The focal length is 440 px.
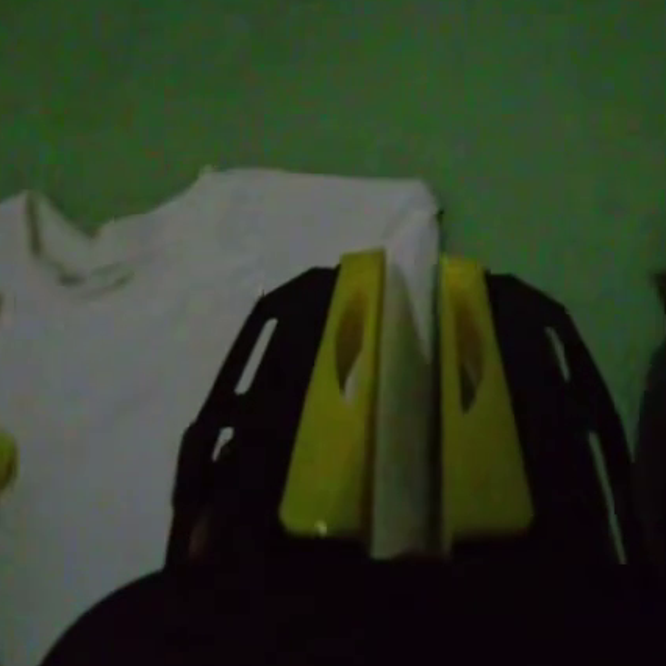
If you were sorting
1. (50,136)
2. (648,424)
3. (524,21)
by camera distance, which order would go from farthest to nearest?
(50,136) → (524,21) → (648,424)

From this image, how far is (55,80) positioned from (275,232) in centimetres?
35.3

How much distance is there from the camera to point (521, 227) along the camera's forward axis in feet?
0.702

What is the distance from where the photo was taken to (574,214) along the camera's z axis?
20.8cm

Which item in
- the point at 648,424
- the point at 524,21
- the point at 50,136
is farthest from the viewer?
the point at 50,136

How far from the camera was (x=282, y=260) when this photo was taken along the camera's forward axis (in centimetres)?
24.3

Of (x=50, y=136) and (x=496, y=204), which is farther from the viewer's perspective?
(x=50, y=136)

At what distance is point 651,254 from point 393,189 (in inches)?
5.88

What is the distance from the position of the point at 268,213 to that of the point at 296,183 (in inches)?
0.96

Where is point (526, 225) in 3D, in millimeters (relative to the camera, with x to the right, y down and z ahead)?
(102, -56, 213)

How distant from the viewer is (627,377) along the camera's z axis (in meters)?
0.183

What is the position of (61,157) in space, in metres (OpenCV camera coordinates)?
(-0.240, -0.140, 0.328)

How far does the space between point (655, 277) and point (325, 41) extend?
277 mm

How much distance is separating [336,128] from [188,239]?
11.5cm

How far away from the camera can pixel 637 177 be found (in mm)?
202

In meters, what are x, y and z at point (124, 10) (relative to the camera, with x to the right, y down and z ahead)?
(-0.248, -0.336, 0.378)

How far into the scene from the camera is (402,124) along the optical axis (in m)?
0.247

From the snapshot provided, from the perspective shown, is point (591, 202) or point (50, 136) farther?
point (50, 136)

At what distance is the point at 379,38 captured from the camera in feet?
0.890

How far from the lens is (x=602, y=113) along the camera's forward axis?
8.49 inches

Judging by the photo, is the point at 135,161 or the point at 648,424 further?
the point at 135,161

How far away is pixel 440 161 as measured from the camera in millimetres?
235
